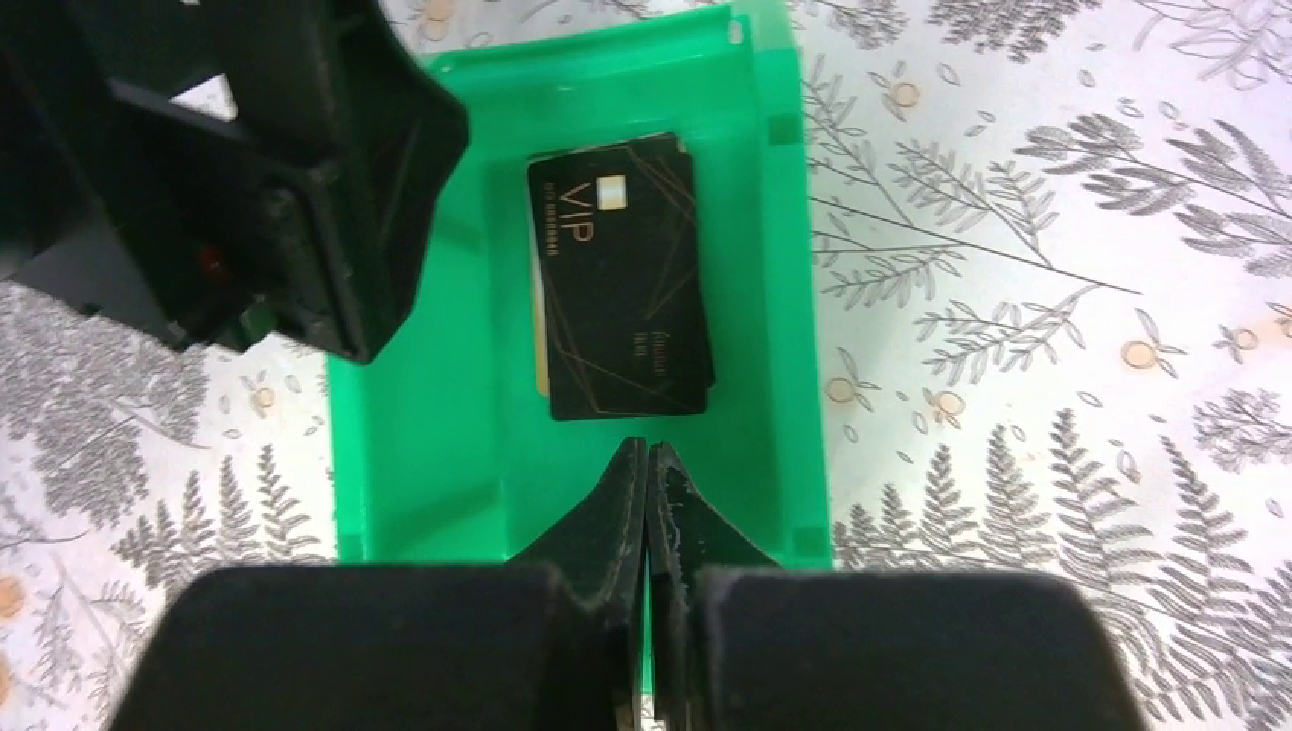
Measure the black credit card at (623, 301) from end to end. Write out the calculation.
True size ≈ 9.0 cm
Endpoints: (608, 146), (634, 414)
Apparent size = √((634 - 608)² + (414 - 146)²) = 269 px
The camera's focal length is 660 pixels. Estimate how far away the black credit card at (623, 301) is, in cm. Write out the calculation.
Distance = focal length · true size / apparent size = 660 · 9.0 / 269 = 22.1 cm
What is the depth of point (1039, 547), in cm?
20.4
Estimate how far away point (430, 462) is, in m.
0.19
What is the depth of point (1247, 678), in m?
0.19
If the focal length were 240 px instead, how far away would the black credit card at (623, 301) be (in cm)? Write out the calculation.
Distance = focal length · true size / apparent size = 240 · 9.0 / 269 = 8.0 cm
